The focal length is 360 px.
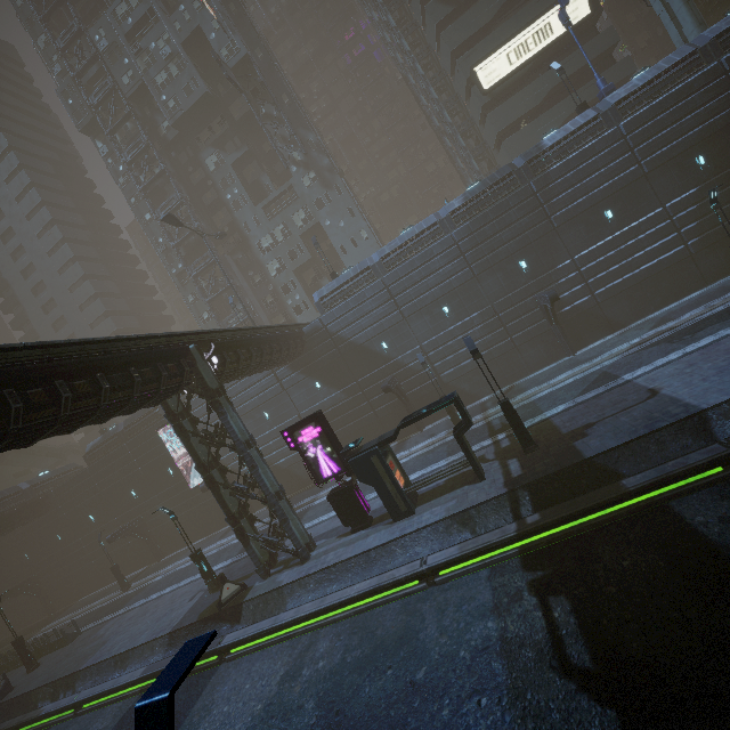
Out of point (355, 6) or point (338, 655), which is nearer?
point (338, 655)

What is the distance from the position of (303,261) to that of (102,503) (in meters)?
34.2

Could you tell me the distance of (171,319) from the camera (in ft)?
205

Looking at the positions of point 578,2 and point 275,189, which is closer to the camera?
point 578,2

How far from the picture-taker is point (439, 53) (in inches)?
1535

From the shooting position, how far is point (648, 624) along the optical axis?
26.1ft

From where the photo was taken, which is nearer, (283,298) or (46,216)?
(283,298)

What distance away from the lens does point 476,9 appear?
3428 centimetres

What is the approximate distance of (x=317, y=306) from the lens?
3017 cm

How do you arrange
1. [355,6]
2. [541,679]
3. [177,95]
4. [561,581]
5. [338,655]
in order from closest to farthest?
[541,679] < [561,581] < [338,655] < [177,95] < [355,6]

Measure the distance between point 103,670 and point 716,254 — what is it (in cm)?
4399

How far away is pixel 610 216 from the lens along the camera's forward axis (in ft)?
80.0

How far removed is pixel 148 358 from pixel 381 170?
61.4 meters

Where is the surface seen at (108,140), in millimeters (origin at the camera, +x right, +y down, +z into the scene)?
(-32425, -28381, 46219)

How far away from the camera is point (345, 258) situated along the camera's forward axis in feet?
141

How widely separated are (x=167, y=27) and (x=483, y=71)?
35.1 meters

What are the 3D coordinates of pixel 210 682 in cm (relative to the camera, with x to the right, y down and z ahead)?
(-623, 1281, 1472)

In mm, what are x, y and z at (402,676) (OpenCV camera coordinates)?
(1025, 8627, 10094)

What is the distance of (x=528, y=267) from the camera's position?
26.0m

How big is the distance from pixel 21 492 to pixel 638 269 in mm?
58451

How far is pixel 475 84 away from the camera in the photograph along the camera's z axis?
35188mm

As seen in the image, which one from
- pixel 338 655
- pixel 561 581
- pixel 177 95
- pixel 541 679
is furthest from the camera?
pixel 177 95

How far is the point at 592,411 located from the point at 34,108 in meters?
88.6
